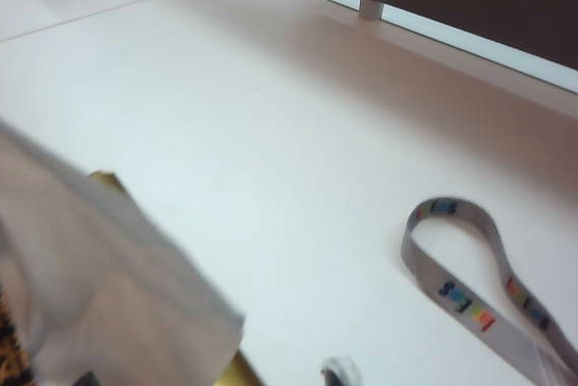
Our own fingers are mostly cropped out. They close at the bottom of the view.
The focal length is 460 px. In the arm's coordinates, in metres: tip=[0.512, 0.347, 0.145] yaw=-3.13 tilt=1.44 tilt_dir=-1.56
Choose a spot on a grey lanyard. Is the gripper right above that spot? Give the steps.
Grey lanyard: at (554, 374)
Where the gripper would land: below the image
Offset right in the image ≈ 0.134 m
Offset up in the image ≈ 0.058 m
Image right, in the arm's axes = (cos(yaw), sin(yaw)) = (cos(-3.13), sin(-3.13)) = (-1.000, -0.012)
Image up, in the arm's axes = (-sin(yaw), cos(yaw)) = (0.012, -1.000)
Move = offset right × image right + offset up × image up = 0.134 × (-1.000, -0.012) + 0.058 × (0.012, -1.000) = (-0.133, -0.060) m
Goal = tip + move = (0.512, 0.347) + (-0.133, -0.060) = (0.379, 0.287) m
Length of the move = √((-0.133)² + (-0.060)²) = 0.146 m
Lined up (within 0.02 m)? 0.146 ≥ 0.02, so no
